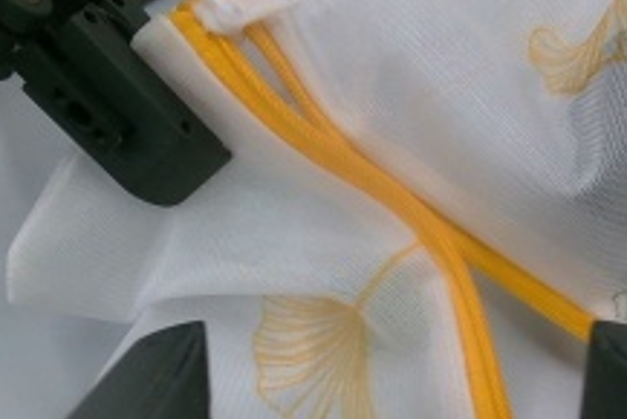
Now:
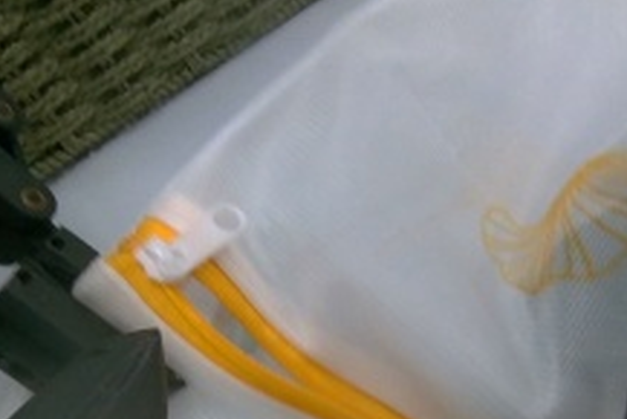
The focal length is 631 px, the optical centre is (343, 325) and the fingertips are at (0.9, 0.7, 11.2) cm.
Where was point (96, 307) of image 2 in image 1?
[153, 63]
